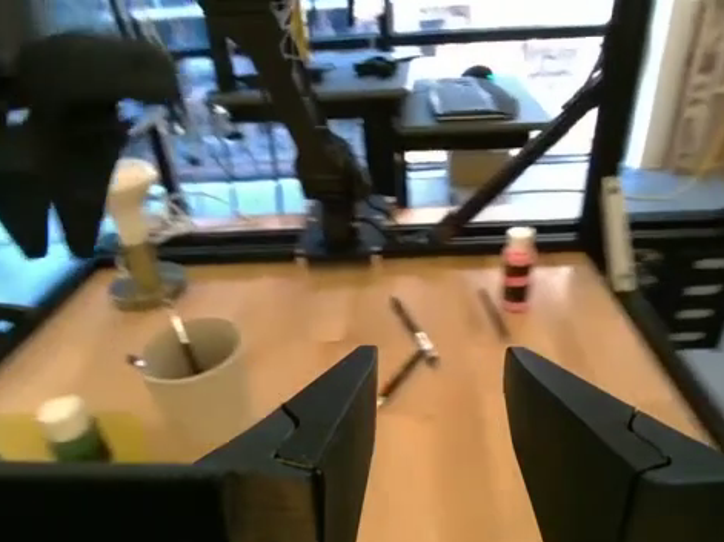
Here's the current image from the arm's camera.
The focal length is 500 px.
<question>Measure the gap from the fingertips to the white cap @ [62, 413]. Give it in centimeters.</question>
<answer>About 34.4 cm from the white cap @ [62, 413].</answer>
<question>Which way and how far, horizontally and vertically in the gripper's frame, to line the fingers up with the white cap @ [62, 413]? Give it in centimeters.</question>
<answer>Shift 24.2 cm to the left and 14.9 cm down.</answer>
